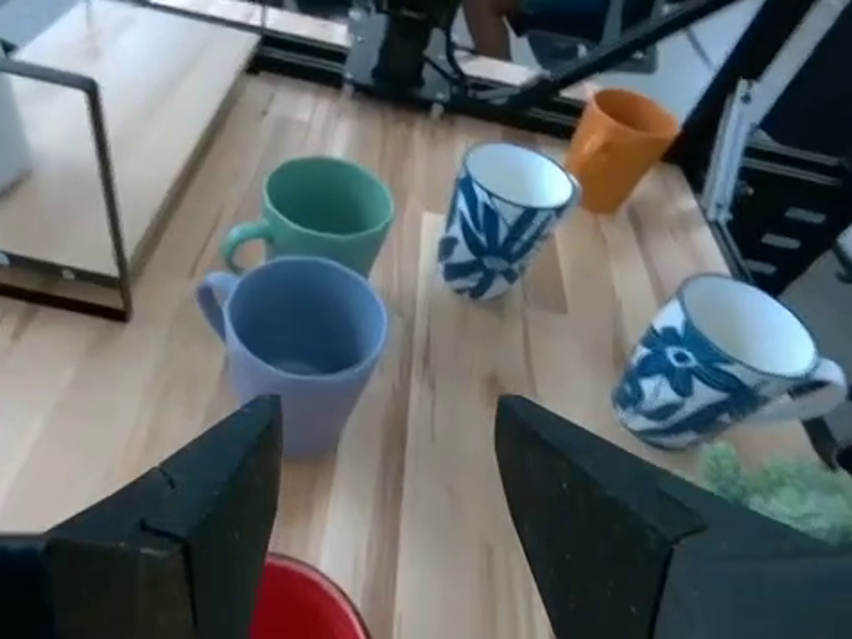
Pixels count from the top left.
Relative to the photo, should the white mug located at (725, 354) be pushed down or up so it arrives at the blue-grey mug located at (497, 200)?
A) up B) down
A)

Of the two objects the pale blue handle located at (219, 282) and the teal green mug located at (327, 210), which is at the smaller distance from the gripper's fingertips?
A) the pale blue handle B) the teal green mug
A)

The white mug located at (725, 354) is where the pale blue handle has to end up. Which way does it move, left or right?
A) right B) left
A)

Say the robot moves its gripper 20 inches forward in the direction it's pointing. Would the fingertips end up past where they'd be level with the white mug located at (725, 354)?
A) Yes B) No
A)

